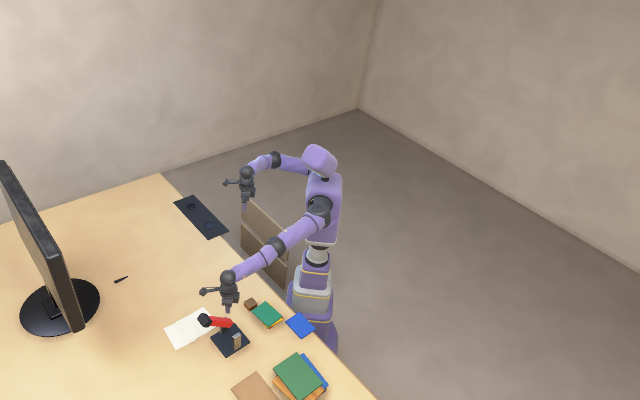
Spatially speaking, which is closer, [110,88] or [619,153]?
[110,88]

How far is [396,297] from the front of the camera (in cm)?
322.1

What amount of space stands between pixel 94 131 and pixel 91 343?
2015 millimetres

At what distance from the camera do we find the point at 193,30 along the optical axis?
11.428 ft

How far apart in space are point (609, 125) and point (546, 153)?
554mm

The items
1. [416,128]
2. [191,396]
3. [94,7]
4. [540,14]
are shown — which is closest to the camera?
[191,396]

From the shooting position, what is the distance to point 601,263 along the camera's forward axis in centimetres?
380.2

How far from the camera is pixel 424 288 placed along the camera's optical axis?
3.32m

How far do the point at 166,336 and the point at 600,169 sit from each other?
141.13 inches

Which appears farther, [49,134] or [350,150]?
[350,150]

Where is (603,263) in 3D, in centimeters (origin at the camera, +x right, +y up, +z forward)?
(243.0, -54.4, 380.5)

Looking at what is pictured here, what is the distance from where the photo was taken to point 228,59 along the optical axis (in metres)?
3.85

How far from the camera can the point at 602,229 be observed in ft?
12.65

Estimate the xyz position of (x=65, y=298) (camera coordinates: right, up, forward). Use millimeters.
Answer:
(-904, -350, 1578)

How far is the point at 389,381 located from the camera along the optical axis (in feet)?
8.85

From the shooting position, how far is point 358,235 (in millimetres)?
3691

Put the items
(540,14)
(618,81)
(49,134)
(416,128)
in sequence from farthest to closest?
(416,128)
(540,14)
(618,81)
(49,134)

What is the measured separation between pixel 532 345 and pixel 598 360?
44.5 cm

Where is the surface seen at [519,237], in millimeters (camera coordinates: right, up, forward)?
(1769, -333, 3937)

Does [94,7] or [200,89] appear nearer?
[94,7]

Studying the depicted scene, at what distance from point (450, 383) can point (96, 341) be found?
2.02 metres

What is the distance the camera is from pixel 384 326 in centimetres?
301.0

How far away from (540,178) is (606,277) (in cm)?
100.2
